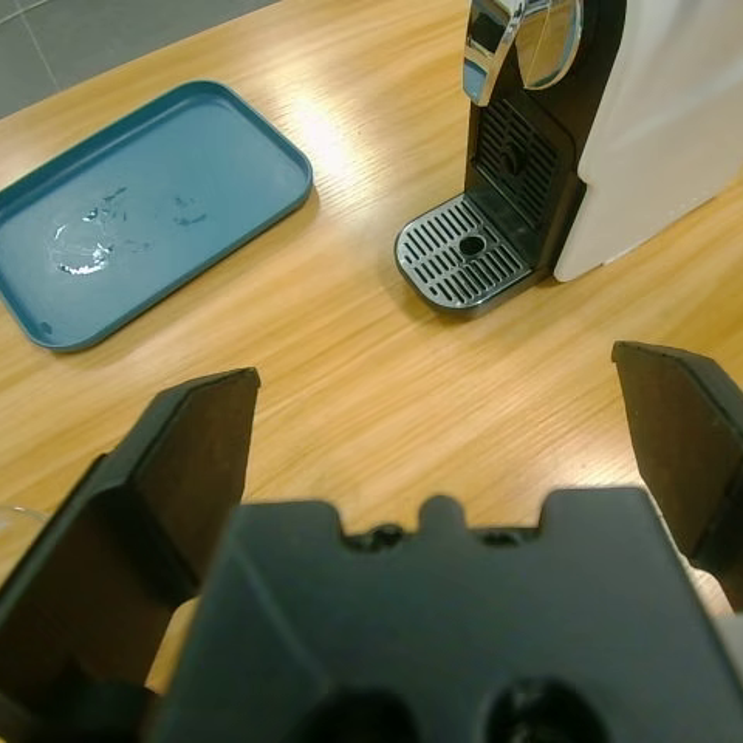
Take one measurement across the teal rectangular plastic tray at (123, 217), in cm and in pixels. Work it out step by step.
Physical size ≈ 24.0 cm
Edge pixels: (2, 298), (267, 121)
Size in the image = √((267 - 2)² + (298 - 121)²) = 319 px
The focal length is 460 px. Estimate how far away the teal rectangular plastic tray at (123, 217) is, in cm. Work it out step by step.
Depth = focal length × physical size / size in the image = 460 × 24.0 / 319 = 34.6 cm
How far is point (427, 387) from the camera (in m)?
0.314
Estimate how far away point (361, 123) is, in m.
0.397
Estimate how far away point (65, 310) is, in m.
0.325
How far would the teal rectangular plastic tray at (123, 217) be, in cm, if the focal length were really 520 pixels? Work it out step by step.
Depth = focal length × physical size / size in the image = 520 × 24.0 / 319 = 39.1 cm
